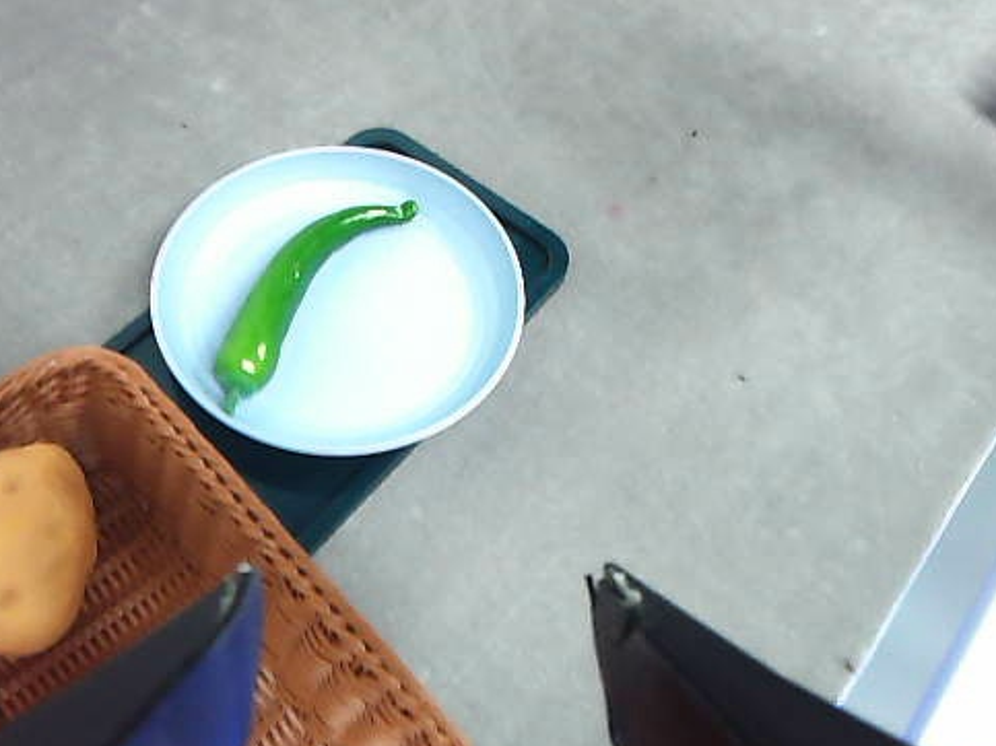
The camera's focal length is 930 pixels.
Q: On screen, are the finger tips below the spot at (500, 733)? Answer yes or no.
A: No
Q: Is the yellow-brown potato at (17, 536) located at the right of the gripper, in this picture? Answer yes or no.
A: No
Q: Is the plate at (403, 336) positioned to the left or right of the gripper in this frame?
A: Left
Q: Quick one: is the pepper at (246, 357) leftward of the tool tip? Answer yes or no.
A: Yes
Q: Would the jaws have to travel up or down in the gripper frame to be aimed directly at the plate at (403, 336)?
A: Down
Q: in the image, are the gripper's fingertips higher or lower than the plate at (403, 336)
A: Lower
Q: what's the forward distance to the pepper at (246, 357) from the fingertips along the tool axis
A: 35.7 cm
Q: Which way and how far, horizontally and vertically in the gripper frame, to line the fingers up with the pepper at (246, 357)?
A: 9.6 cm left, then 7.3 cm down
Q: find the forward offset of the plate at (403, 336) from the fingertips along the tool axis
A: 39.7 cm
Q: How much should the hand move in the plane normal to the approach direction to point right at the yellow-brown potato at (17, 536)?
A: 17.0 cm left, then 11.3 cm down
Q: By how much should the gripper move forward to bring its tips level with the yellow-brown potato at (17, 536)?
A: 23.7 cm
